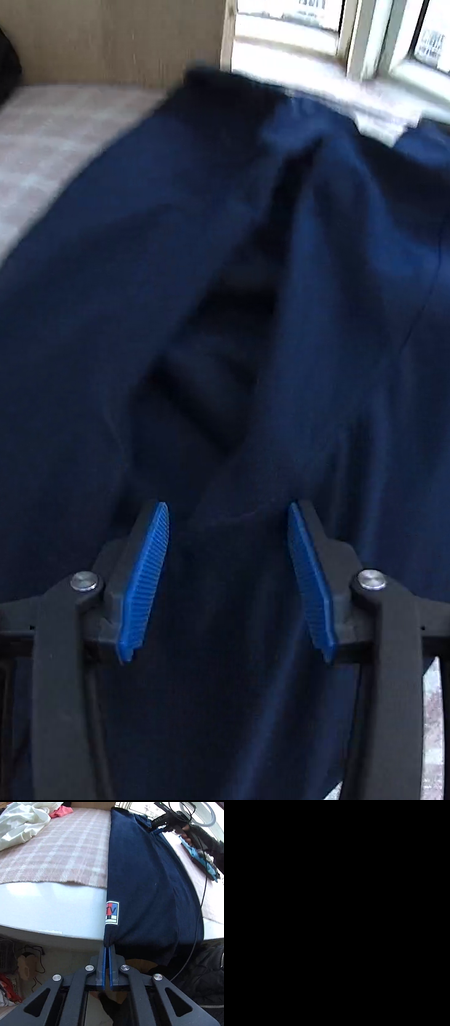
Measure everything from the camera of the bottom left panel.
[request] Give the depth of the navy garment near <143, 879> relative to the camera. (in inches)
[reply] 5.9 inches
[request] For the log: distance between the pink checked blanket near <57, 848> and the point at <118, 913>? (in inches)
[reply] 6.8 inches
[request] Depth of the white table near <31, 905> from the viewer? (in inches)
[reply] 4.3 inches
